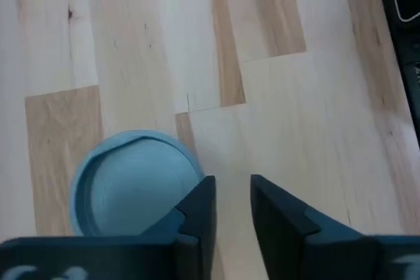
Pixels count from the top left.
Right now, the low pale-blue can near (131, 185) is 4.8 cm from the gripper tips.
